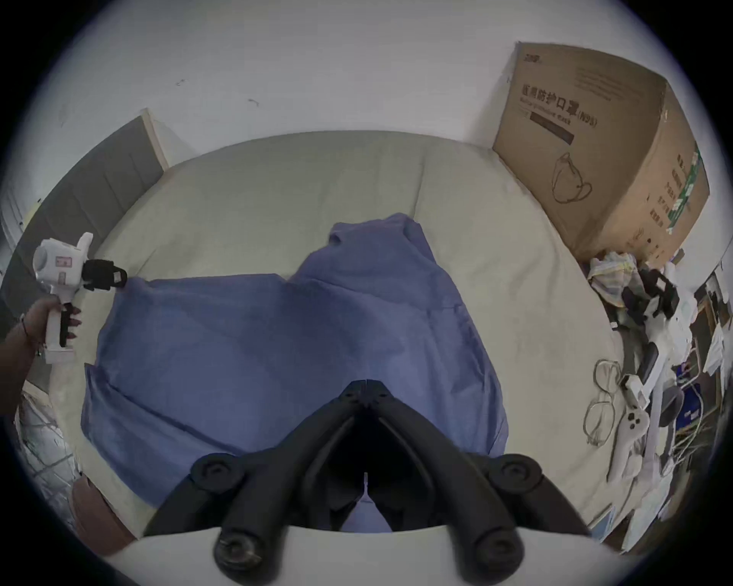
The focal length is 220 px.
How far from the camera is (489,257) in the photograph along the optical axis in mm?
294

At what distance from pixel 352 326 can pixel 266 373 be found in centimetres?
10.5

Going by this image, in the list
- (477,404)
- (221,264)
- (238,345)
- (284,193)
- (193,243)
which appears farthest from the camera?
(284,193)

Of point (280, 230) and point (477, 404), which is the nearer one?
point (477, 404)

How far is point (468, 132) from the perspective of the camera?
0.61 meters

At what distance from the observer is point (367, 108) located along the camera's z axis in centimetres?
57.8

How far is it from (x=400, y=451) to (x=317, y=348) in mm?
164

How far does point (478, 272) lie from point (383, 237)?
0.14 m

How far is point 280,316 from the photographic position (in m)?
0.23

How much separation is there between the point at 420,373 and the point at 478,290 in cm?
13.9

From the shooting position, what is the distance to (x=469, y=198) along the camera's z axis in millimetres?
384

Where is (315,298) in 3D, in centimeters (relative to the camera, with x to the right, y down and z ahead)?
(-5.8, 0.6, 24.3)

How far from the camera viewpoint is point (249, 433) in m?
0.17

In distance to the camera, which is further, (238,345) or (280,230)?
(280,230)

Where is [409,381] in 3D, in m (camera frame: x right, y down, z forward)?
(0.042, 0.086, 0.198)

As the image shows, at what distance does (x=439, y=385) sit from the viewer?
19.7 cm

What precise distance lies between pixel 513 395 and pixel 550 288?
0.643 ft

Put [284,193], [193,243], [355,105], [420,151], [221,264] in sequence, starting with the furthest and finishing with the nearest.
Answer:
[355,105], [420,151], [284,193], [193,243], [221,264]

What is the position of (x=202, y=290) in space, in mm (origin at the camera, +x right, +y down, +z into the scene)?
(-235, -4, 255)

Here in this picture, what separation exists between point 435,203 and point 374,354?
298mm

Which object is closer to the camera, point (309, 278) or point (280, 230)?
point (309, 278)

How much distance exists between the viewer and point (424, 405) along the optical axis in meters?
0.19

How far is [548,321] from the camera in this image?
23.6cm
